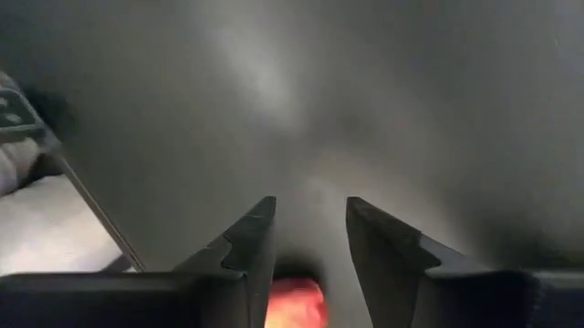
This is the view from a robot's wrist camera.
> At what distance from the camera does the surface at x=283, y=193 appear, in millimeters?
297
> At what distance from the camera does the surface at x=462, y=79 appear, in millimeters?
259
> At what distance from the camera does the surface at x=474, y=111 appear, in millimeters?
263
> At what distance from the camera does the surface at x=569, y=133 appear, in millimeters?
256
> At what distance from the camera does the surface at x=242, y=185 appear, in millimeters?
301
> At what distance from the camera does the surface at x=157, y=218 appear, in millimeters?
320
